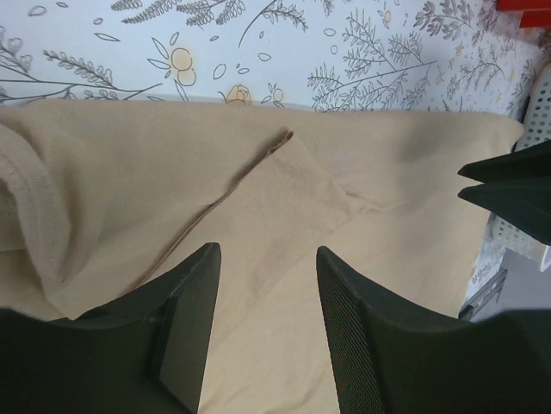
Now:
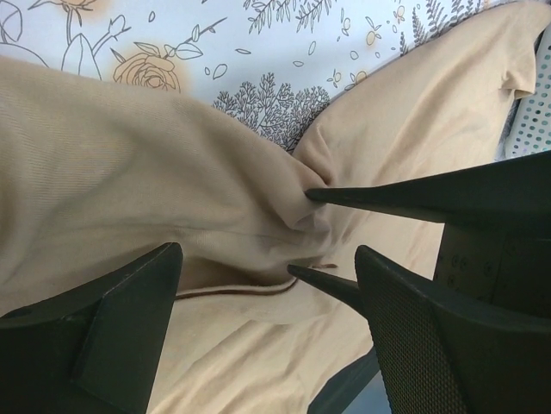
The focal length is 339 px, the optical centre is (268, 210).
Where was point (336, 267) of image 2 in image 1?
hidden
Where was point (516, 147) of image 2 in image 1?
[501, 229]
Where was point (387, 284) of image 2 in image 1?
on the gripper
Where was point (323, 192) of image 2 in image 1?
moved
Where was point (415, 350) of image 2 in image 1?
on the gripper
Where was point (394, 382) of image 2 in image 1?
on the gripper
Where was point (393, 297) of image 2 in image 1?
on the gripper
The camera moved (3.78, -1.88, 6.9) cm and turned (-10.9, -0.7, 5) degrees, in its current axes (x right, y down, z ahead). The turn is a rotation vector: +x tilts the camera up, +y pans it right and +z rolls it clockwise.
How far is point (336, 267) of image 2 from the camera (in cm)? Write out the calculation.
In image 1: hidden, so can't triangulate
Depth ≈ 25.0 cm
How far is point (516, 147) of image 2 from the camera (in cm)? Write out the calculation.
In image 1: (501, 229)
Lens distortion: small
Corrected for the turn = (501, 229) rotated by (10.9, 0.7, -5) degrees = (508, 143)
Parallax in x = 508 − 516 = -8 px, too small to triangulate
Depth ≈ 49.3 cm
